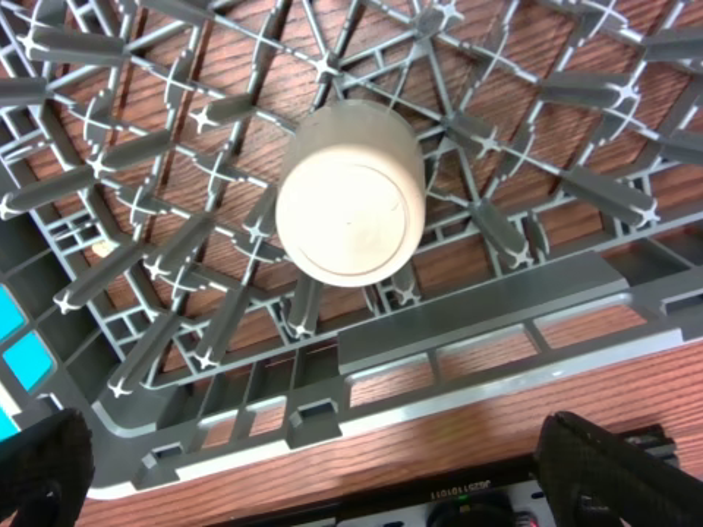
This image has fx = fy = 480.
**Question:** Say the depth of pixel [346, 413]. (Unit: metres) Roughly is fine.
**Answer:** 0.24m

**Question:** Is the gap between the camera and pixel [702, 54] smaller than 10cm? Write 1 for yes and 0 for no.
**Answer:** 0

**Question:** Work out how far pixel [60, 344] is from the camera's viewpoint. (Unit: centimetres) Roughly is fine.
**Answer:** 28cm

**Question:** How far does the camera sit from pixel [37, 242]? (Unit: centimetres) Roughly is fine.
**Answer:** 29cm

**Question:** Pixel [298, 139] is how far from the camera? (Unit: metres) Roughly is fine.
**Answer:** 0.21m

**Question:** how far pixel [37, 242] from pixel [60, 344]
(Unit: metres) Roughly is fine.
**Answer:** 0.07m

